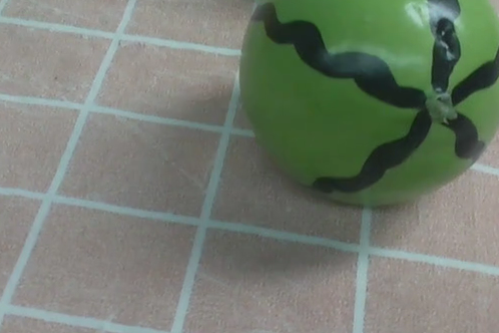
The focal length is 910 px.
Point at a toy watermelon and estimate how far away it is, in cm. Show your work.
Pixel: (375, 66)
Edges: (258, 7), (492, 137)
Apparent size = √((492 - 258)² + (137 - 7)²) = 268 px
Real size ≈ 7.1 cm
Distance from the camera = focal length × real size / apparent size = 910 × 7.1 / 268 = 24.1 cm
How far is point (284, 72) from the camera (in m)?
0.238
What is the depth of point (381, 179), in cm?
24.3
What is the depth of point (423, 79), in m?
0.225
